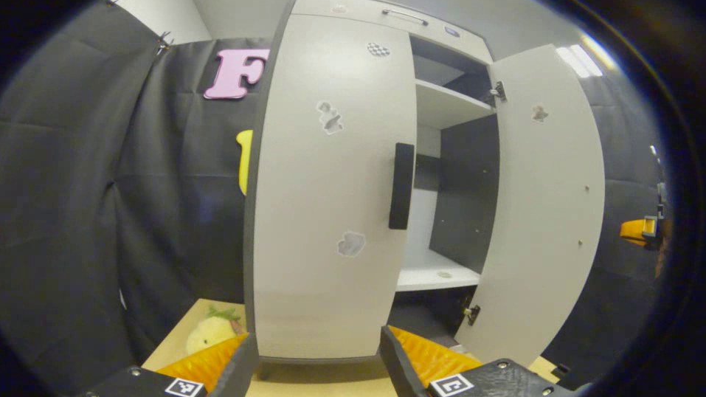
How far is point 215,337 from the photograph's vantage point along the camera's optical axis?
0.38 metres

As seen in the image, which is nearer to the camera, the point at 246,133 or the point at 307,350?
the point at 307,350

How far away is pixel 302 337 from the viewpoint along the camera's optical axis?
38.9cm

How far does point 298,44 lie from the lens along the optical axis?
353 mm

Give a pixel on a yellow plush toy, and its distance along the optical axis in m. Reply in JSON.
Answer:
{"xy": [209, 332], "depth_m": 0.385}

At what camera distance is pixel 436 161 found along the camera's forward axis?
0.77 m

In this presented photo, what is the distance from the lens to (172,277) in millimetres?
708

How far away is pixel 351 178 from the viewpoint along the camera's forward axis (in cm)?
39.2

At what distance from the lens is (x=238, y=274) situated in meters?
0.81

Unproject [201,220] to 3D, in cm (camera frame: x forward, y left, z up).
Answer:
(76.5, 57.5, -8.6)

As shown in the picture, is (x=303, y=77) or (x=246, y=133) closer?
(x=303, y=77)

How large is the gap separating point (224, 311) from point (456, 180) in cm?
78.4

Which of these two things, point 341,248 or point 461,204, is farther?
point 461,204

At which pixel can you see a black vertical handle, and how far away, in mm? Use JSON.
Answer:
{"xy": [401, 186], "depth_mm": 374}

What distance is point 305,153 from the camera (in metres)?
0.37

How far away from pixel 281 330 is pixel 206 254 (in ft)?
1.94

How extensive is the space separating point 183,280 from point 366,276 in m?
0.81

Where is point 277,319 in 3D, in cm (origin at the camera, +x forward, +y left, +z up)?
(37.3, 13.7, -26.0)

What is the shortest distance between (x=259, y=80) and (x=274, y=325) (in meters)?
1.08
